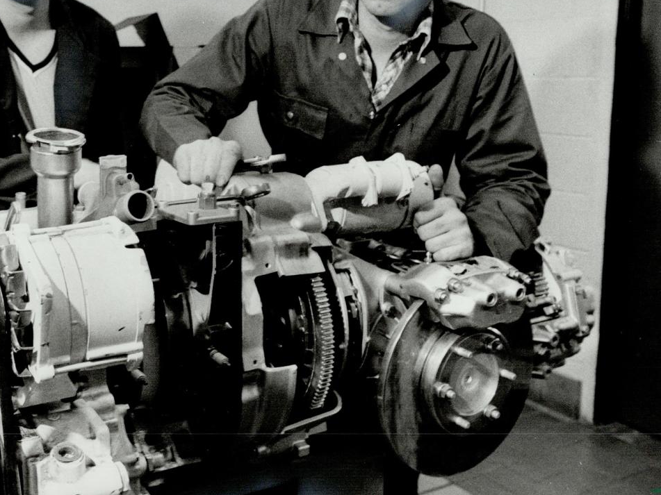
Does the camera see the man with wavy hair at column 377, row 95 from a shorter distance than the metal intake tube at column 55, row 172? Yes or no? No.
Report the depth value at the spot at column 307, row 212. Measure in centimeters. 136 centimeters.
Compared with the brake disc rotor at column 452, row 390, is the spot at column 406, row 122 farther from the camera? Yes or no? Yes.
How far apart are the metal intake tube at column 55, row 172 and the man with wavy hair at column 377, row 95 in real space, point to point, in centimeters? 87 centimeters.
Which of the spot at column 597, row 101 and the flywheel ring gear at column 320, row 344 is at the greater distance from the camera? The spot at column 597, row 101.
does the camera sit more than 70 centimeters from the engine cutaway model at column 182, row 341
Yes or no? Yes.
